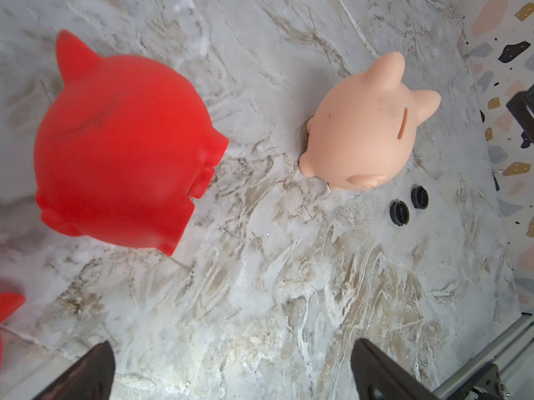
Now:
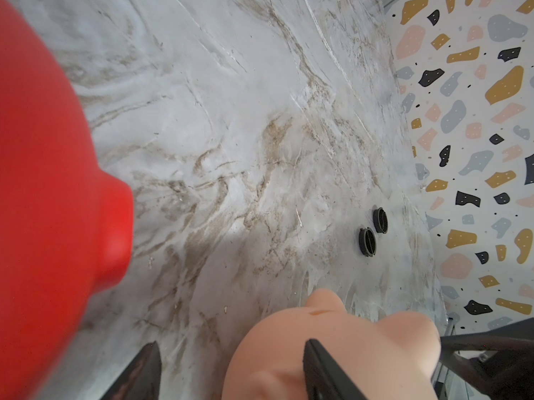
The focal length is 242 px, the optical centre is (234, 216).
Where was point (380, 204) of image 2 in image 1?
[423, 183]
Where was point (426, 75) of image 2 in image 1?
[508, 50]
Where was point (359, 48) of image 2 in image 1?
[411, 40]
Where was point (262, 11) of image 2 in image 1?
[306, 38]
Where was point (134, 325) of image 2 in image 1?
[219, 228]
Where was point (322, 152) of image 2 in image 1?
hidden
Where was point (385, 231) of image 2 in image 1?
[423, 207]
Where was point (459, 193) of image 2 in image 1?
out of view
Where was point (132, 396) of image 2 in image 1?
on the gripper
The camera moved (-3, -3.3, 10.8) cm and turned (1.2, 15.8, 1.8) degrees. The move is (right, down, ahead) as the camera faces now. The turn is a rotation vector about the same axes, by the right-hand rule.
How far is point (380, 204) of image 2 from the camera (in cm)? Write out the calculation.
Same point in image 1: (423, 183)
Lens distortion: small
Corrected for the turn = (423, 183) rotated by (-1.2, -15.8, -1.8) degrees = (332, 189)
Parallax in x = 332 − 380 = -48 px
Pixels from centre = 332 − 234 = 98 px
Depth = (focal length × move right − pixels from centre × move ahead) / parallax = (242 × (-3) − 98 × 10.8) / (-48) = (-726 − 1058.4) / (-48) = -1784.4 / (-48) = 37.2 cm
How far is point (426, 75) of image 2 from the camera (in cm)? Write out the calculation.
Same point in image 1: (508, 50)
Lens distortion: small, but non-square pixels can throw off triangulation
Estimated depth ≈ 54.7 cm
